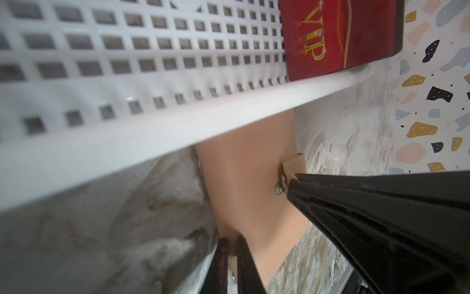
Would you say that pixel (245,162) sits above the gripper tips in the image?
yes

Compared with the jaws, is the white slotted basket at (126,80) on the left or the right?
left

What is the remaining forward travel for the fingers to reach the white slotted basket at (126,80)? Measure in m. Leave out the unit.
0.008

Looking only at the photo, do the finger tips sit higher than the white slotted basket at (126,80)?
no

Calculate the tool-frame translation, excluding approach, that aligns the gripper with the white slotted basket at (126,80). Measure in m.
0.042 to the left / 0.083 up

